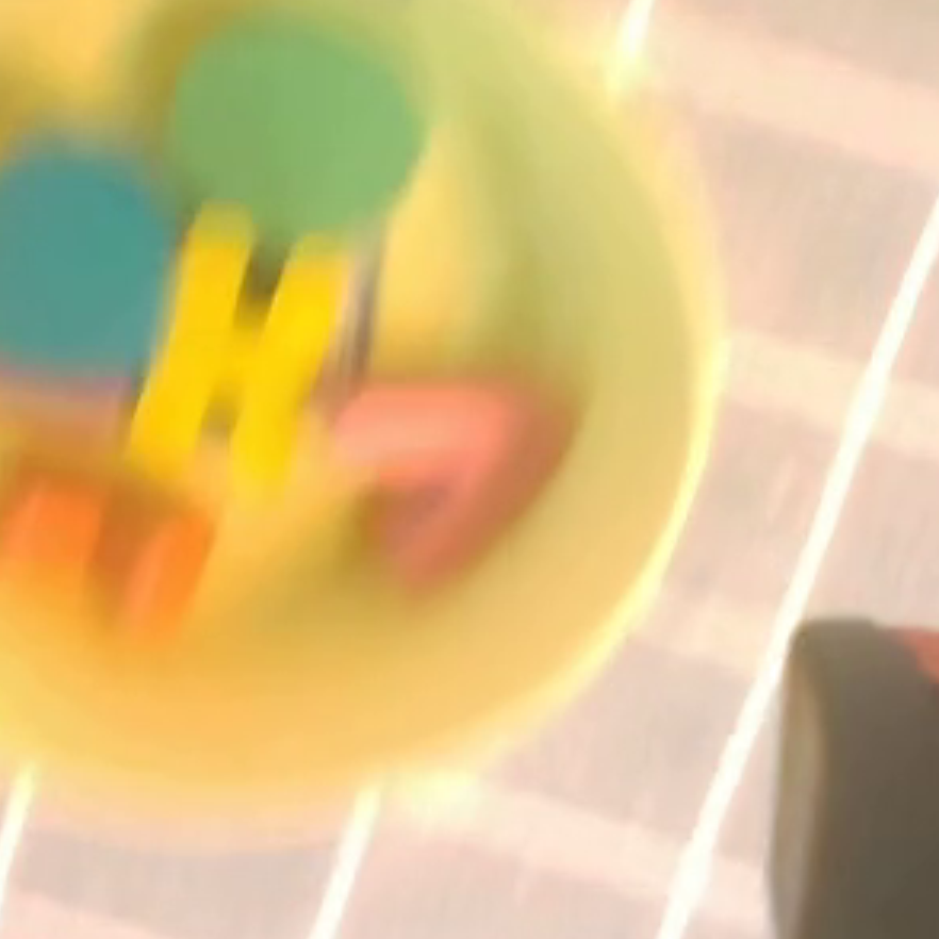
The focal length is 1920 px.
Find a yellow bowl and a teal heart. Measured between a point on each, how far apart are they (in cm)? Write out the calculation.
Yellow bowl: pixel (544, 250), depth ≈ 26.2 cm
Teal heart: pixel (49, 279), depth ≈ 24.5 cm
Offset across the image ≈ 6.4 cm
Depth offset = 26.2 - 24.5 = 1.7 cm
Straight-line distance = √(offset across the image² + depth offset²) = √(6.4² + 1.7²) = 6.6 cm
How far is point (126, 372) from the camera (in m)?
0.25
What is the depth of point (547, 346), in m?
0.27
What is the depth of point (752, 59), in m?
0.26
